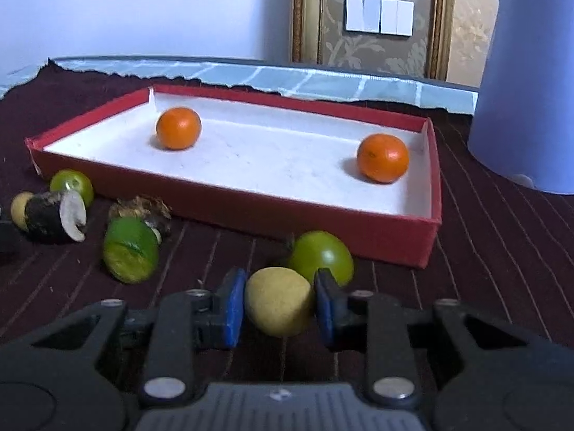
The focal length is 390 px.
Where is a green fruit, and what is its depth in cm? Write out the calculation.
Pixel: (323, 257)
Endpoints: (289, 255), (353, 259)
Apparent size = √((353 - 289)² + (259 - 255)²) = 64 px
Real size ≈ 3.3 cm
Distance = focal length × real size / apparent size = 390 × 3.3 / 64 = 20.1 cm
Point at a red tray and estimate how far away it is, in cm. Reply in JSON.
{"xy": [250, 209], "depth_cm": 23.5}
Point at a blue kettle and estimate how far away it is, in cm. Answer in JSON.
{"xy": [558, 73], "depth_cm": 27.0}
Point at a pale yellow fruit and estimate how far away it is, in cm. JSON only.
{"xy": [278, 302], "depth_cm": 12.1}
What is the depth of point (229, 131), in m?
0.401
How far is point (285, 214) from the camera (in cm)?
22.7
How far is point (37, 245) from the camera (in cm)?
22.6
